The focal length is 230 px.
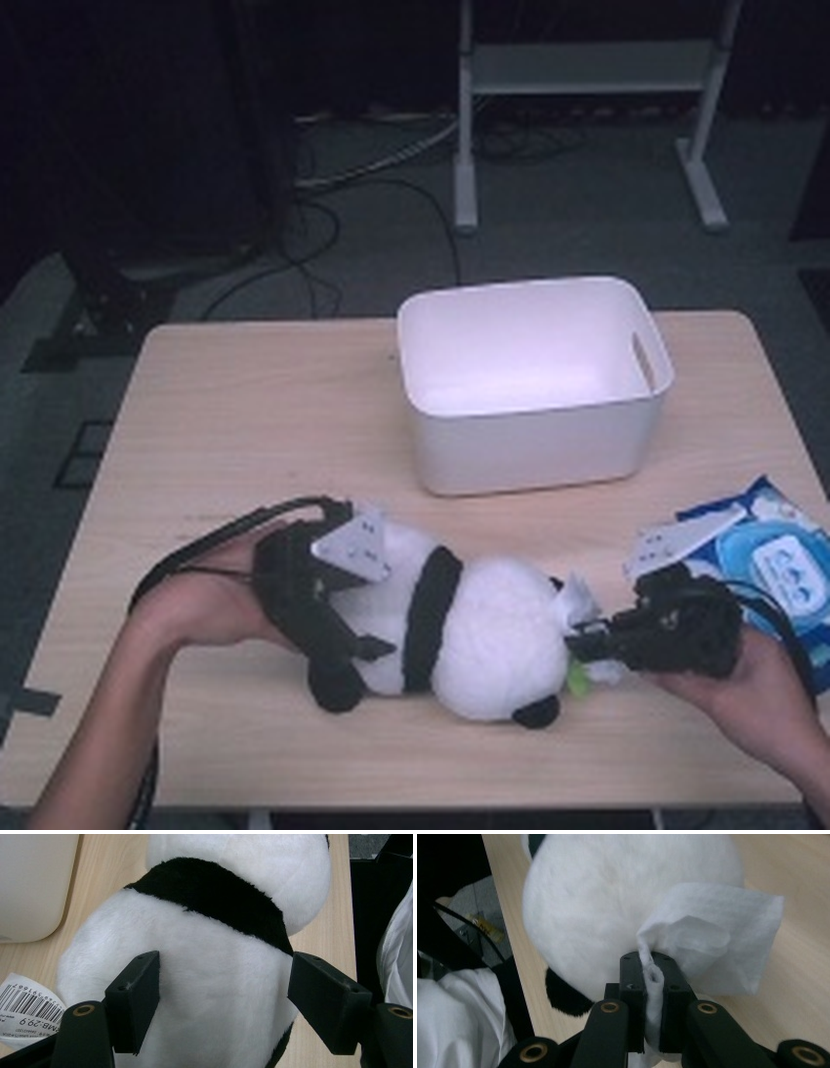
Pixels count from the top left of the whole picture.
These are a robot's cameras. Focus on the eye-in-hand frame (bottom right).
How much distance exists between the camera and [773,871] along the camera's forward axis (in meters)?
0.201

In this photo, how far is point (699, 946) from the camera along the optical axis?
0.091 meters

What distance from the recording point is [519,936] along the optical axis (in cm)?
25.3

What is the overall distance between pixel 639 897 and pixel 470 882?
141.0 cm

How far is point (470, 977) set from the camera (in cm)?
36.7

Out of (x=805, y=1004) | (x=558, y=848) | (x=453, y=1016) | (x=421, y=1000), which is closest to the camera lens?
(x=558, y=848)

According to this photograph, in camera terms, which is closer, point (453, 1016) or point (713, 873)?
point (713, 873)

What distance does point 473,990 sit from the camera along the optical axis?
33.8 cm

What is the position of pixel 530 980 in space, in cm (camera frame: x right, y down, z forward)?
(-9.0, 2.9, 22.1)

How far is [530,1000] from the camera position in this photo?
211 millimetres

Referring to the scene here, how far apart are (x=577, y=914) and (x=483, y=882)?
180.7cm

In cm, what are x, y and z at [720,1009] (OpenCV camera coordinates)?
(2.9, 1.8, 6.9)

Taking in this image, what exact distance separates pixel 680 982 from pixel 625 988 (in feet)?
0.062

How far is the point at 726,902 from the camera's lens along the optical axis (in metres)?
0.086

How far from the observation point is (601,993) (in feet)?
0.377

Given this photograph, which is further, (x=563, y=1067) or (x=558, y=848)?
(x=558, y=848)

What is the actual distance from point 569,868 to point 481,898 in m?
1.689
